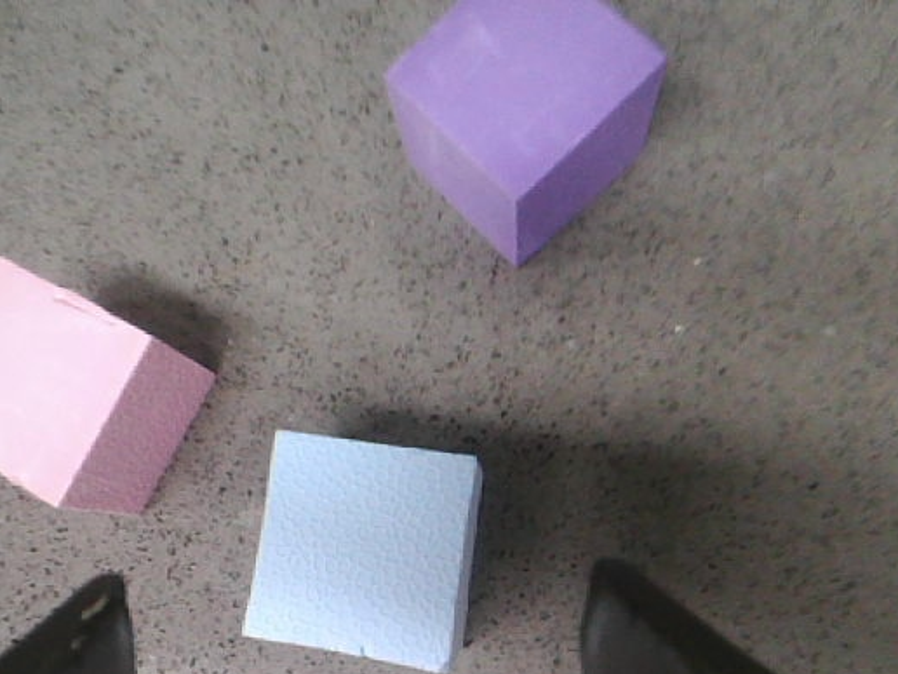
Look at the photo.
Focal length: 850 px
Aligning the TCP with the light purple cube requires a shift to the right.
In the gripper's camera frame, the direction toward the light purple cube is up.
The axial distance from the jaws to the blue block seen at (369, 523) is 11 cm.
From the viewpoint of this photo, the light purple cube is 26 cm away.
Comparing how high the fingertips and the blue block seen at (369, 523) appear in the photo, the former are lower.
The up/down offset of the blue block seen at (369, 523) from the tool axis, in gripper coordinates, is 5 cm down.
